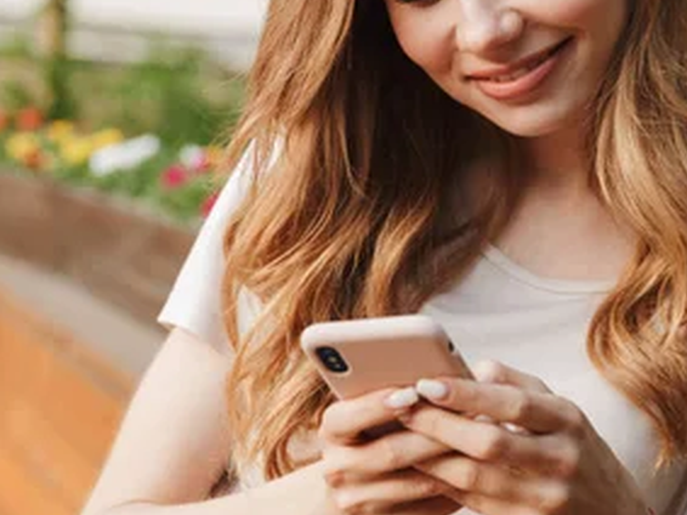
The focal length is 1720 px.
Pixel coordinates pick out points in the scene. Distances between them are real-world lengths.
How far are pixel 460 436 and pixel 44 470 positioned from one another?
2159 millimetres

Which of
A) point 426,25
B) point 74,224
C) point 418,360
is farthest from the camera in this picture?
point 74,224

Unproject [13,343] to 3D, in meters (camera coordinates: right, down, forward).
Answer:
(-0.67, 0.17, 3.58)

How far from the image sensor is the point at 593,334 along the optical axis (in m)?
1.74

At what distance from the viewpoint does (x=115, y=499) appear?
6.02 feet

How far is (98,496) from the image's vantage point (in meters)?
1.86

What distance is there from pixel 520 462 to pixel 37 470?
2199mm

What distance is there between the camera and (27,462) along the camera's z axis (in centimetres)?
347

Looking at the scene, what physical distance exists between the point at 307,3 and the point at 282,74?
0.08m

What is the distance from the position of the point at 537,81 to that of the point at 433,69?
0.11 metres

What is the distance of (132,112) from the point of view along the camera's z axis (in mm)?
5593

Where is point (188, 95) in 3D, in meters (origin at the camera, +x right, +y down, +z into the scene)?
(-0.49, -0.52, 5.55)

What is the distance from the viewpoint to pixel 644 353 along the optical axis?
1.70m

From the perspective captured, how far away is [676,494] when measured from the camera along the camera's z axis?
1715 millimetres

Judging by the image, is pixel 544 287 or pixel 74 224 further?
pixel 74 224

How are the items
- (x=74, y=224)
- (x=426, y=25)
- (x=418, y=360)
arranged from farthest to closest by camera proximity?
(x=74, y=224) > (x=426, y=25) > (x=418, y=360)

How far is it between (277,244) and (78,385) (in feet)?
4.68

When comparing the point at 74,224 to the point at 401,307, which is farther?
the point at 74,224

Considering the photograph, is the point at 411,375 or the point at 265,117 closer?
the point at 411,375

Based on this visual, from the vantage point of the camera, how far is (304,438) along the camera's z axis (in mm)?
1813

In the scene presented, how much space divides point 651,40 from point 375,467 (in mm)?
594

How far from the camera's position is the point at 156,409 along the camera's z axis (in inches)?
72.8

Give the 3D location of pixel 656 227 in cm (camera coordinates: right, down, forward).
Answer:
(32, -3, 174)
